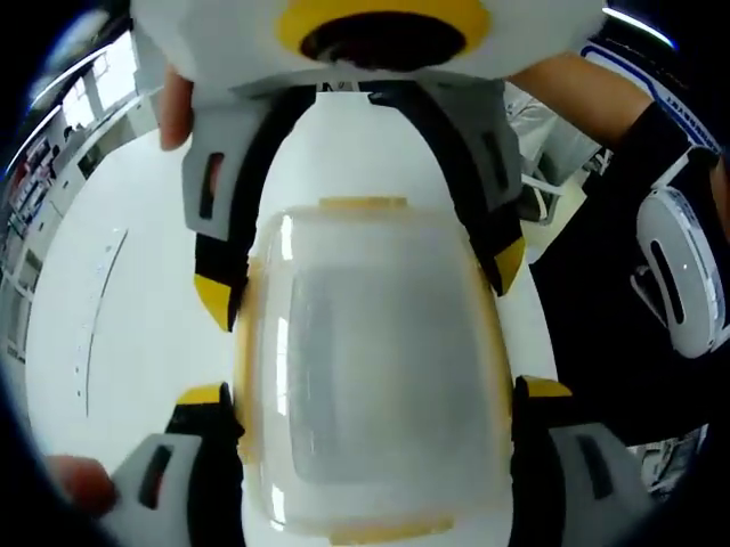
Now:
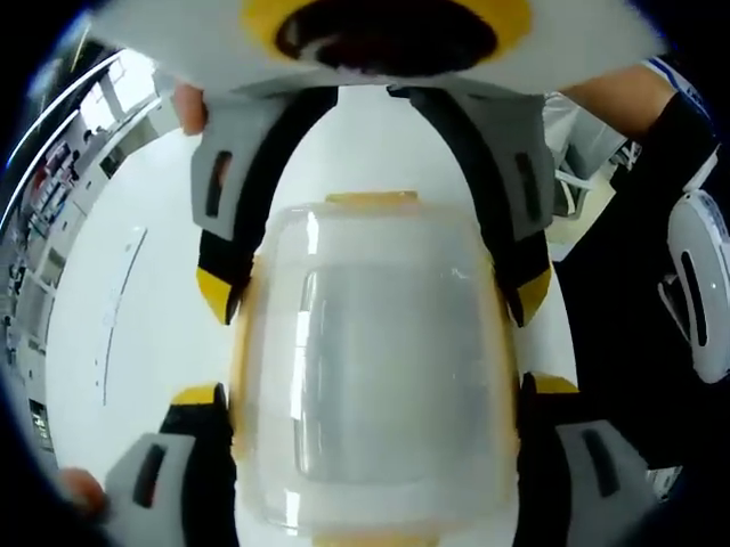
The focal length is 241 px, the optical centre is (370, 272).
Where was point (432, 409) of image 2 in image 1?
[427, 405]
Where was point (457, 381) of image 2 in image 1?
[449, 377]
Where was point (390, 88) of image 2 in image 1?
[378, 95]
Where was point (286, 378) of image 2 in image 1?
[282, 380]
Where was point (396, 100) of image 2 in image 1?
[384, 107]
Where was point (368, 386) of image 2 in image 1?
[364, 385]
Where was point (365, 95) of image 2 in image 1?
[353, 100]
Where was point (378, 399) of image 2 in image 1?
[374, 397]
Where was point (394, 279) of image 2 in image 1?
[385, 281]
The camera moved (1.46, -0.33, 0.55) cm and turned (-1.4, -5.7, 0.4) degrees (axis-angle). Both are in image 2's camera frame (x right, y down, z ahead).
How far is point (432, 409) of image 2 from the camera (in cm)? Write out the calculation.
Same point in image 1: (427, 405)
Lens distortion: too large to triangulate
Depth ~ 15.7 cm
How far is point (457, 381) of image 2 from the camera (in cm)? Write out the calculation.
Same point in image 1: (449, 377)
Lens distortion: too large to triangulate
Depth ~ 16.7 cm
